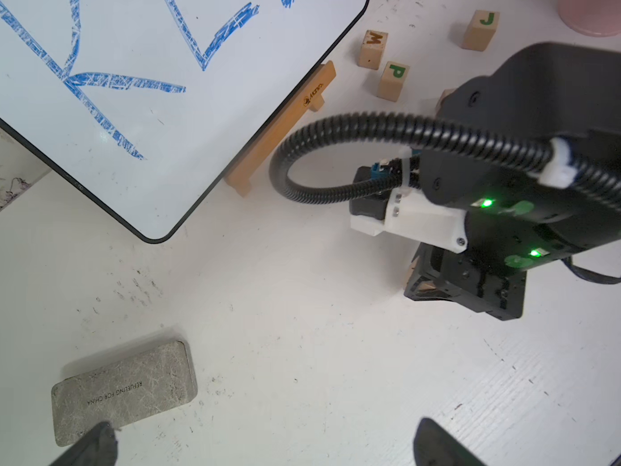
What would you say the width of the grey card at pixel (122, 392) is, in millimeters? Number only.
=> 67
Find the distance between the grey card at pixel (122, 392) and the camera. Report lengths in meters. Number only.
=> 0.337
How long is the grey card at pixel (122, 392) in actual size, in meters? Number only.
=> 0.168
